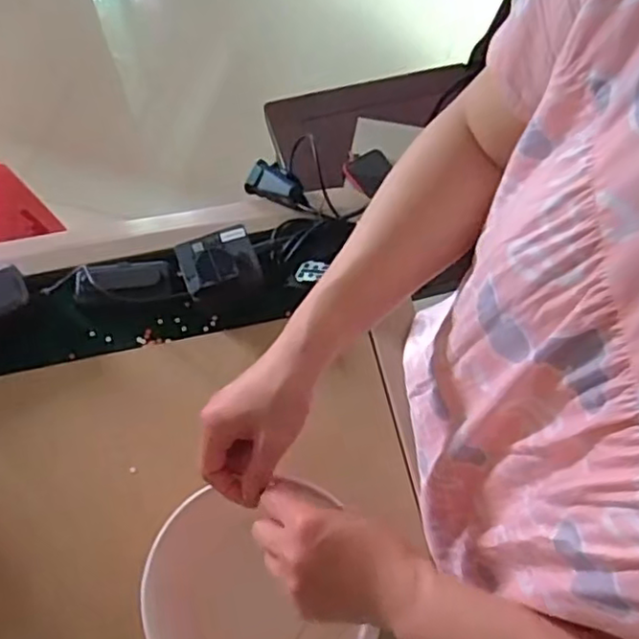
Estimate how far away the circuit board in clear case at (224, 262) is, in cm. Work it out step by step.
Edges: (180, 276), (255, 252)
Actual size ≈ 8.2 cm
Apparent size = sqrt((255 - 180)^2 + (276 - 252)^2) = 79 px
Focal length ≈ 650 px
Distance = focal length * actual size / apparent size = 650 * 8.2 / 79 = 67.5 cm
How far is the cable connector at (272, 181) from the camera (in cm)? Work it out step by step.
Edges: (244, 181), (309, 203)
Actual size ≈ 7.6 cm
Apparent size = sqrt((309 - 244)^2 + (203 - 181)^2) = 69 px
Distance = focal length * actual size / apparent size = 650 * 7.6 / 69 = 71.6 cm
